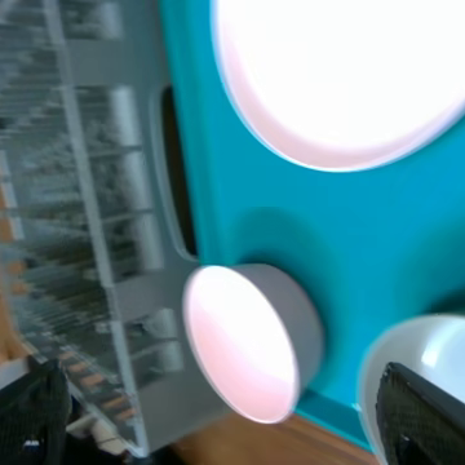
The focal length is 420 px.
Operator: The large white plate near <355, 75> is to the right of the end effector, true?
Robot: yes
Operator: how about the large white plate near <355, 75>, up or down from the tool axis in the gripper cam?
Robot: up
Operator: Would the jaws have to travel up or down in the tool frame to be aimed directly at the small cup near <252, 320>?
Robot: down
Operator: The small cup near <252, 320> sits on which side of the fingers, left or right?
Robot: right
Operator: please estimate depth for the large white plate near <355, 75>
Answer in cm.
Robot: approx. 23.5 cm
